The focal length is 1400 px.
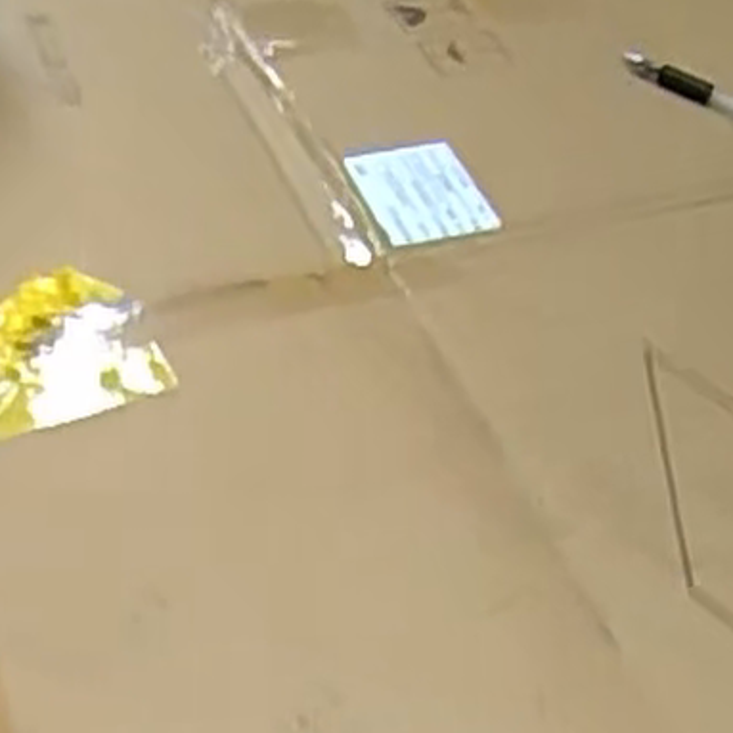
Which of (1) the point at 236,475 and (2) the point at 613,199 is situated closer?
(1) the point at 236,475

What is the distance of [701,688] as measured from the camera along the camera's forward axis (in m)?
0.424

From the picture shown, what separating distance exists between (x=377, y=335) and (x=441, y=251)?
0.222 feet

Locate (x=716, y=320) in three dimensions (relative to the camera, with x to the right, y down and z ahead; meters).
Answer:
(0.144, -0.019, 0.565)

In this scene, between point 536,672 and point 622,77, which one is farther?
point 622,77

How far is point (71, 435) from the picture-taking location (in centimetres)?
51.3

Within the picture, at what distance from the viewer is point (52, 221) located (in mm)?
681

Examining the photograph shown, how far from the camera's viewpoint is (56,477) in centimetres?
49.7

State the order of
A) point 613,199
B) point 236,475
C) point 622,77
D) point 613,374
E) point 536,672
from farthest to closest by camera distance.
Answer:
point 622,77
point 613,199
point 613,374
point 236,475
point 536,672

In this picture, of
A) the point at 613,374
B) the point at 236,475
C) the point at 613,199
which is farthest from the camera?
the point at 613,199

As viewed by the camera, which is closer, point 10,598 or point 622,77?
point 10,598

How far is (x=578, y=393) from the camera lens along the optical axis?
525 mm

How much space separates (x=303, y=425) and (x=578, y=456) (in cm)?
9.8

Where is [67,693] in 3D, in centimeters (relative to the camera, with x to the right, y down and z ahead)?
(-8.8, 9.7, 42.1)

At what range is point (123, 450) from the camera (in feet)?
1.654

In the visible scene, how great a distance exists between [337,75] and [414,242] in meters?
0.146

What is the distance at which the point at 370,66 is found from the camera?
71.6 cm

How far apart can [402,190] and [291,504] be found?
210 mm

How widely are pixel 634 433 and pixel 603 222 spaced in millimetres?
140

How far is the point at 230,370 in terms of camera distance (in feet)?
1.739

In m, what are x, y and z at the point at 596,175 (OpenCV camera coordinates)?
(0.106, -0.088, 0.648)

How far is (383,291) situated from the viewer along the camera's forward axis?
0.572 m

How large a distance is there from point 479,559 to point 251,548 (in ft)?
0.241
